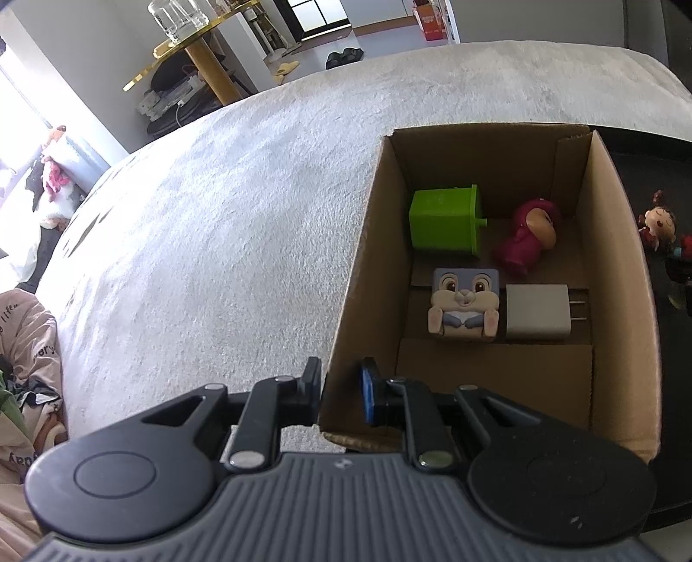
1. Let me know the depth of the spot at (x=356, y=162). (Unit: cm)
34.5 centimetres
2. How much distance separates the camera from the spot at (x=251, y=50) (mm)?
1349 millimetres
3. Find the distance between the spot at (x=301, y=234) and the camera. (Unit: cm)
31.4 centimetres
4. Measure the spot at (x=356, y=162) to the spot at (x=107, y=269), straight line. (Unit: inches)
19.5 inches
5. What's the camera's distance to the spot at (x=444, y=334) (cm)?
17.2 centimetres
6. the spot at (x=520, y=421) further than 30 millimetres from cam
yes
